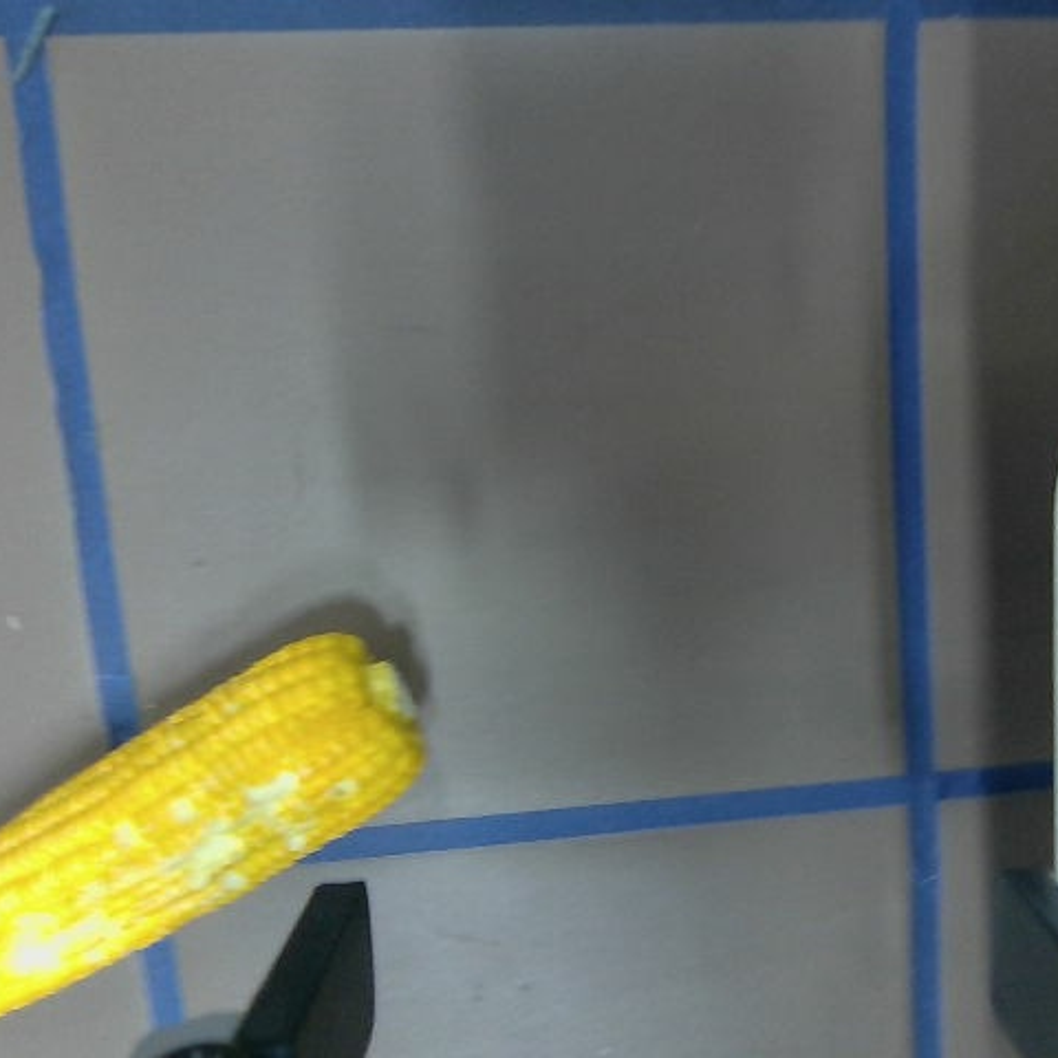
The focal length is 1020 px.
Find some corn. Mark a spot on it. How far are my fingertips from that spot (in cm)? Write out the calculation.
Where the fingertips would meet: at (673, 899), depth: about 16.0 cm
Corn: at (303, 748), depth: about 26.2 cm
Forward = object depth - fingertip depth = 26.2 - 16.0 = 10.2 cm
Right of the fingertips: about -8.7 cm
Down from the fingertips: about -0.2 cm
Total distance = sqrt(forward^2 + right^2 + down^2) = sqrt(10.2^2 + (-8.7)^2 + (-0.2)^2) = 13.4 cm
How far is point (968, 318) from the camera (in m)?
0.309
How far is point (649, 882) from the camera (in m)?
0.325
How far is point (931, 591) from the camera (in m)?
0.321
